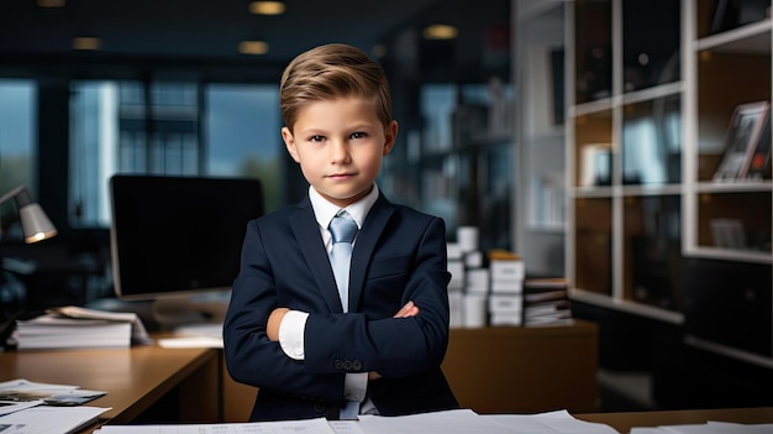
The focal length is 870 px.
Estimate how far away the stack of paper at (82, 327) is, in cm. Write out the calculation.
Edge pixels: (11, 334), (146, 331)
Real span: about 35.6 cm
Apparent span = sqrt((146 - 11)^2 + (334 - 331)^2) = 135 px
Distance from the camera = focal length * real span / apparent span = 870 * 35.6 / 135 = 229.4 cm
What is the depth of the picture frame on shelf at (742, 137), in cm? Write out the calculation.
Edge pixels: (742, 104), (742, 180)
Real span: about 30.2 cm
Apparent span = 180 - 104 = 76 px
Distance from the camera = focal length * real span / apparent span = 870 * 30.2 / 76 = 345.7 cm
